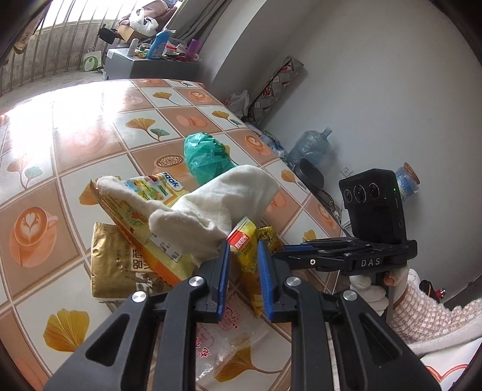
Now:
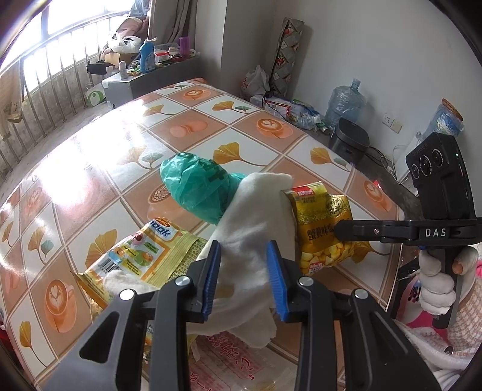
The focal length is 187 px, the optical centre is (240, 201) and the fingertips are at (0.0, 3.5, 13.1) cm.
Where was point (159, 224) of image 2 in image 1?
[170, 176]
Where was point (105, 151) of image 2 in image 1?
[116, 110]
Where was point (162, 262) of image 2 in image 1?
[170, 203]
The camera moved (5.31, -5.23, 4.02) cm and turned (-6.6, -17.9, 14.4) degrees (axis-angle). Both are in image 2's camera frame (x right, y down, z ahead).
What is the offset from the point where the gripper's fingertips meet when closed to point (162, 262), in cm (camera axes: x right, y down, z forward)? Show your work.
Match in image 1: (170, 203)
Lens distortion: significant, but it mostly cancels in the depth
Corrected for the turn = (170, 203) rotated by (6.6, 17.9, -14.4) degrees = (231, 191)
Parallax in y = 191 − 262 = -71 px
Pixels from centre = 191 − 201 = -10 px
Depth = (focal length × move down − pixels from centre × move ahead) / parallax = (187 × (-5.23) − (-10) × 4.02) / (-71) = (-978.01 − (-40.2)) / (-71) = -937.81 / (-71) = 13.2 cm
Right of the camera ≈ -6.2 cm
Down from the camera ≈ 4.8 cm
Offset = (right, down, depth) − fingertips = (-6.2, 4.8, 13.2) − (0.0, 3.5, 13.1) = (-6.2, 1.3, 0.1) cm
Between the fingers? no
